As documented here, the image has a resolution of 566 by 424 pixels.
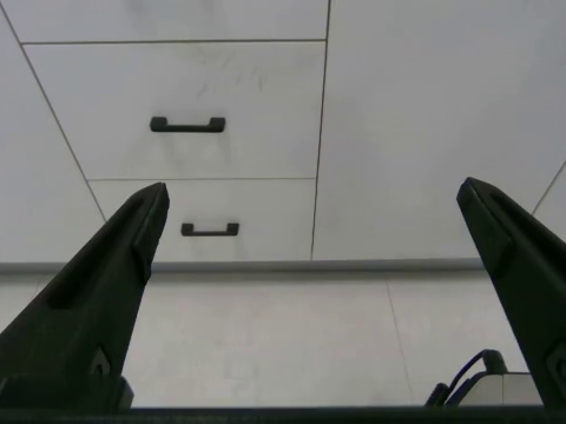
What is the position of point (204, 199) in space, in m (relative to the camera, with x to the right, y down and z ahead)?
(-0.131, -0.020, 0.645)

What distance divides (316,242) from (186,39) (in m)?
0.411

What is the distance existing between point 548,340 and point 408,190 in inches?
22.56

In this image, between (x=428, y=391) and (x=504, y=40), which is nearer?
(x=504, y=40)

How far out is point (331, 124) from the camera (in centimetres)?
55.0

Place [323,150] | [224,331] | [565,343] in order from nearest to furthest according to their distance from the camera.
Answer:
[565,343] < [323,150] < [224,331]

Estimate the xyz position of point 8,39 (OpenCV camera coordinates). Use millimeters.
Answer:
(-326, -206, 463)

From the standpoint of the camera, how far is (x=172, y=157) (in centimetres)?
58.3

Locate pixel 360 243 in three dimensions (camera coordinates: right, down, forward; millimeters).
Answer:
(145, 59, 730)

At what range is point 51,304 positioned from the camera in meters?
0.086

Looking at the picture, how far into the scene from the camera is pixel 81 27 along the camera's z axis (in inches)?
17.96

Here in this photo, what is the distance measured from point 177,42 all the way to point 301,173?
0.256 m

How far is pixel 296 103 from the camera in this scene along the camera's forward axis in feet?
1.730

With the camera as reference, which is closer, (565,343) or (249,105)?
(565,343)

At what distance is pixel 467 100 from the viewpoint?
527mm

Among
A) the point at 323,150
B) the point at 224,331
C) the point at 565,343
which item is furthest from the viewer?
the point at 224,331

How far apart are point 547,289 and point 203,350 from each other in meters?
0.727

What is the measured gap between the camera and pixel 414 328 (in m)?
0.774

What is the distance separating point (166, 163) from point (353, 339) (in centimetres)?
48.3

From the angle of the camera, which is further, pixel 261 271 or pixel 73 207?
pixel 261 271

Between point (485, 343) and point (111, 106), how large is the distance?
78.5 centimetres

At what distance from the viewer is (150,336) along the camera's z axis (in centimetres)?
75.6

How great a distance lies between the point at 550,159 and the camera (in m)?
0.601
